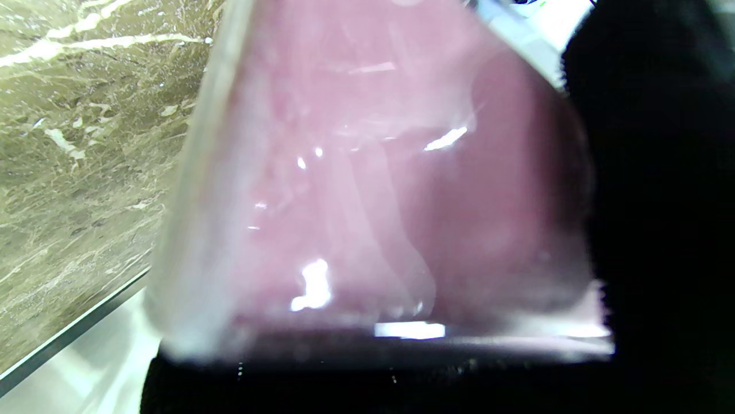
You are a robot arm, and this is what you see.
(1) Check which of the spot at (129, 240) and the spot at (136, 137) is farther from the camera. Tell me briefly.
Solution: The spot at (129, 240) is further away.
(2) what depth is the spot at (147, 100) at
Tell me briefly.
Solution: About 22.7 cm.
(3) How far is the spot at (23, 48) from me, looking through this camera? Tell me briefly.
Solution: Its depth is about 14.2 cm.
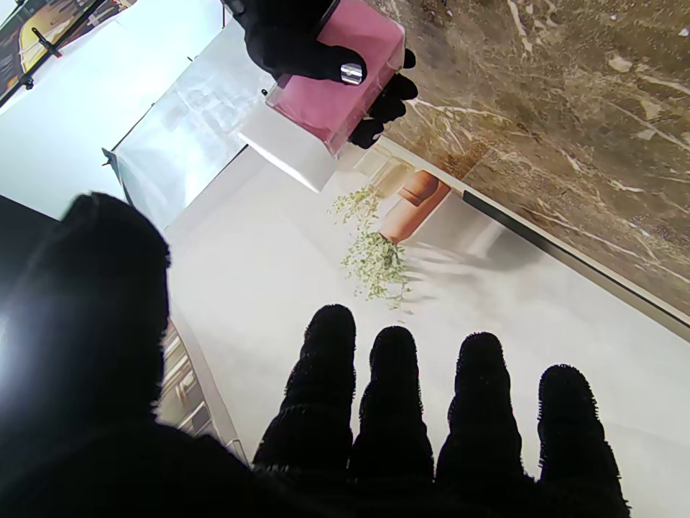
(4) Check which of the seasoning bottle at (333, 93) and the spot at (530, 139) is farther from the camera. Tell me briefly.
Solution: The spot at (530, 139) is further away.
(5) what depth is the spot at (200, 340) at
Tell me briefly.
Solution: About 97.0 cm.
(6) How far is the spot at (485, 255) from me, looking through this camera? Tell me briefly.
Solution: Its depth is about 66.7 cm.
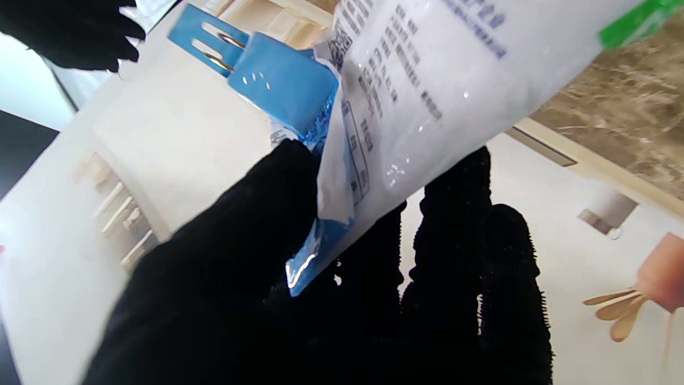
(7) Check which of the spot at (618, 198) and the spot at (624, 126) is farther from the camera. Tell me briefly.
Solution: The spot at (618, 198) is further away.
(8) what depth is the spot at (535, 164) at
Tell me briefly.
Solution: About 52.0 cm.
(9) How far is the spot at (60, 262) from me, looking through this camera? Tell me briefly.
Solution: Its depth is about 85.5 cm.
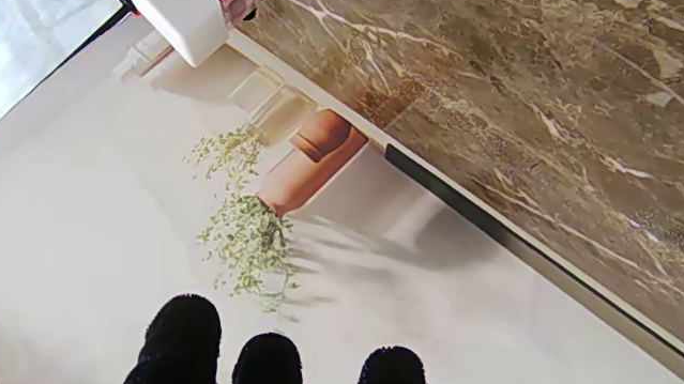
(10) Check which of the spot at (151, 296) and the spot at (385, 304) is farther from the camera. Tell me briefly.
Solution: The spot at (151, 296) is further away.
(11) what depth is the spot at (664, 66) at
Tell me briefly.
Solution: About 28.3 cm.
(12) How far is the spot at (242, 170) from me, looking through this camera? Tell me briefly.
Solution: Its depth is about 85.0 cm.
